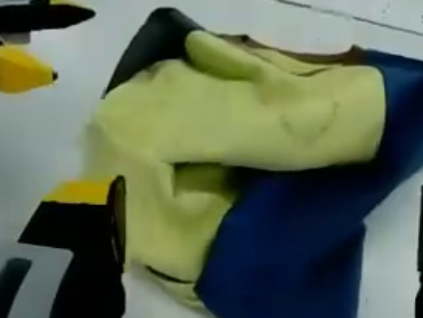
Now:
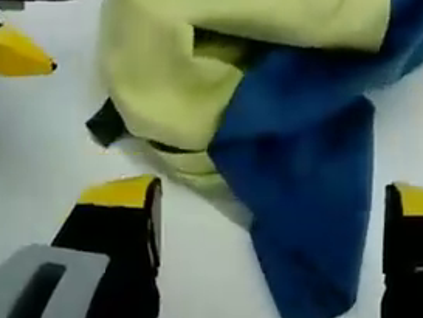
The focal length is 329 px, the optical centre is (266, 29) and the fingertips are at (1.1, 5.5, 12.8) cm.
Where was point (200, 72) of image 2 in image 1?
[188, 211]
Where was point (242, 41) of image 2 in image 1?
[227, 167]
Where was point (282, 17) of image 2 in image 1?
[269, 142]
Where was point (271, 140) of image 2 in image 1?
[258, 277]
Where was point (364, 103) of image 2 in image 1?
[356, 226]
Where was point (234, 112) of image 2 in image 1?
[221, 250]
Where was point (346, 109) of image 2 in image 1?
[335, 239]
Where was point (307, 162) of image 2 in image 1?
[293, 295]
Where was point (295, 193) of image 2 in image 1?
out of view
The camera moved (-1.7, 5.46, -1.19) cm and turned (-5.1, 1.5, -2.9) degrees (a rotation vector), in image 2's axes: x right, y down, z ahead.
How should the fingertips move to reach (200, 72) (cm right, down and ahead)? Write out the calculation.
In image 1: (188, 211)
Lens distortion: too large to triangulate
Depth by eye ~ 16.7 cm
Right of the camera = (x - centre x) * depth / focal length = (200 - 266) * 16.7 / 329 = -3.4 cm
Down from the camera = (y - centre y) * depth / focal length = (72 - 29) * 16.7 / 329 = 2.2 cm
Offset = (right, down, depth) - fingertips = (-3.4, 2.2, 16.7) - (1.1, 5.5, 12.8) = (-4.5, -3.3, 3.9) cm
Is that point where the fingertips would close? no
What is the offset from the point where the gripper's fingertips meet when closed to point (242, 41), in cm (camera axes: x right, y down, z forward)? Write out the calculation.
In image 1: (227, 167)
Lens distortion: too large to triangulate
Depth by eye ~ 19.8 cm
Right of the camera = (x - centre x) * depth / focal length = (242 - 266) * 19.8 / 329 = -1.4 cm
Down from the camera = (y - centre y) * depth / focal length = (41 - 29) * 19.8 / 329 = 0.7 cm
Offset = (right, down, depth) - fingertips = (-1.4, 0.7, 19.8) - (1.1, 5.5, 12.8) = (-2.5, -4.8, 7.0) cm
Is that point where the fingertips would close? no
